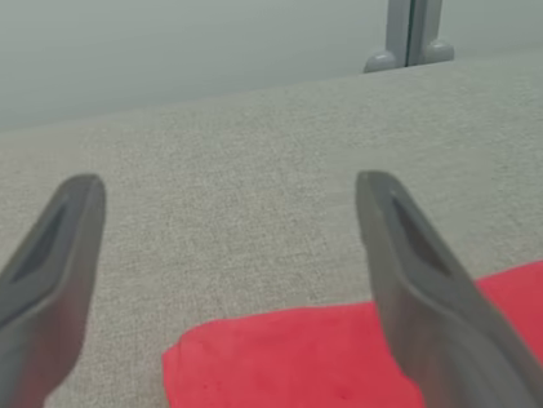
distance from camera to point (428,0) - 0.70 m
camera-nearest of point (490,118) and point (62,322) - point (62,322)
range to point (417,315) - 0.08 m
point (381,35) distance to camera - 0.71 m
